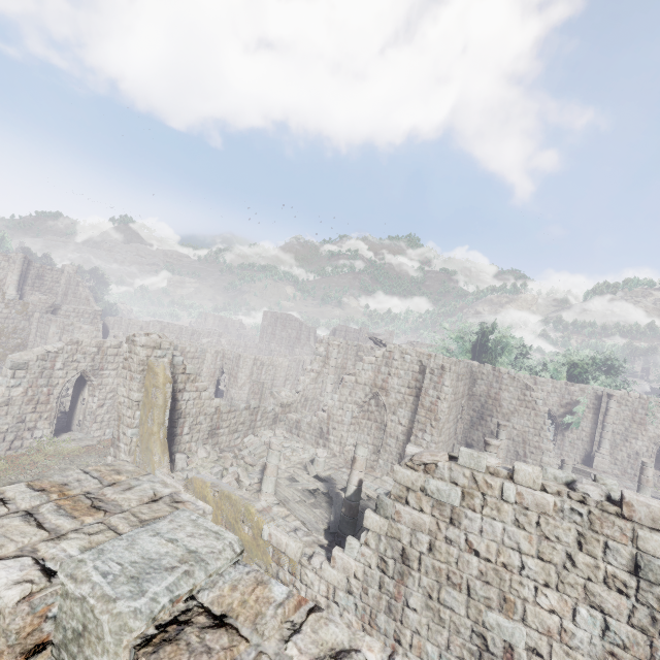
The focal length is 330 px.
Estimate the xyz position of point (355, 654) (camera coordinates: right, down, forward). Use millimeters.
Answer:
(126, 1617, 1646)

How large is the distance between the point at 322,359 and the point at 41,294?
30.7 meters

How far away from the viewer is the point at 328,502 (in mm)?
13445

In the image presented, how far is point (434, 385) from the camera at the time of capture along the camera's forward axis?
1672 centimetres

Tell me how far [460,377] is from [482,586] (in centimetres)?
1589

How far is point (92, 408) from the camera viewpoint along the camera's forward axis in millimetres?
20453

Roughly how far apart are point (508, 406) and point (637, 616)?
19989 mm

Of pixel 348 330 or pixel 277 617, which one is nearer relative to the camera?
pixel 277 617

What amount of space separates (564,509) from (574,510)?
0.51ft

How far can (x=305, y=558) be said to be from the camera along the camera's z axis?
8836 mm

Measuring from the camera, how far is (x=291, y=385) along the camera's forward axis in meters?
36.3

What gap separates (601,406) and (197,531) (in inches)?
1414

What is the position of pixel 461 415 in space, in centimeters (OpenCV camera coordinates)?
(951, 615, 2386)

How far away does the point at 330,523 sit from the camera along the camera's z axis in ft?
39.4

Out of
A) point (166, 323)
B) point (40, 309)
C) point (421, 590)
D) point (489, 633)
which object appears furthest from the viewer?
point (166, 323)

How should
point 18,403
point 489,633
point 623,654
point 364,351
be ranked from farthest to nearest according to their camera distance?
1. point 364,351
2. point 18,403
3. point 489,633
4. point 623,654

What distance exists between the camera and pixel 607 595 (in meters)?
5.66

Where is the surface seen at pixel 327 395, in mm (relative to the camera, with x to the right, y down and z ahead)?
(-198, 5020, 25297)

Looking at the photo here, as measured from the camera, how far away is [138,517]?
2.45 meters

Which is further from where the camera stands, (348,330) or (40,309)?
(348,330)

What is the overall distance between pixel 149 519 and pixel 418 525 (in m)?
6.61

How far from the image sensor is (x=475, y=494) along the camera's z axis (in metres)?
6.87

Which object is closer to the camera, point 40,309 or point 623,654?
point 623,654
